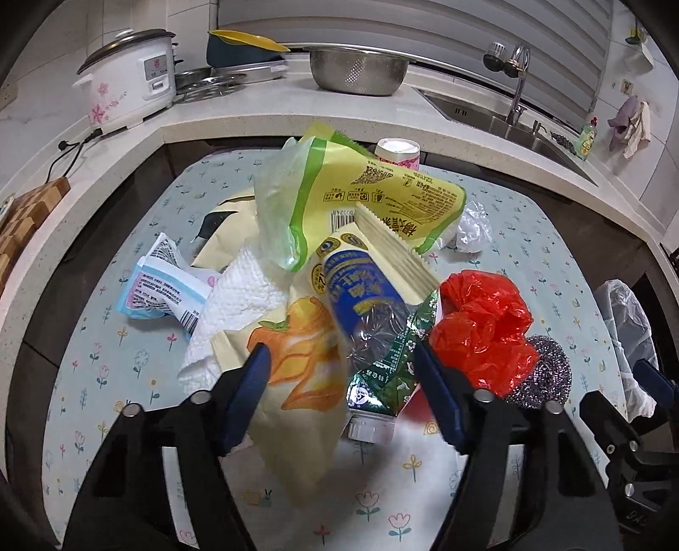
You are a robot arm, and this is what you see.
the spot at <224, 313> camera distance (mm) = 158
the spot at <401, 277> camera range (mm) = 124
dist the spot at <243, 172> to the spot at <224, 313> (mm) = 287
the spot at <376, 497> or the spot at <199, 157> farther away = spot at <199, 157>
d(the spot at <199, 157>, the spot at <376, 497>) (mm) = 561
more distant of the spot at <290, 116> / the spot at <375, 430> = spot at <290, 116>
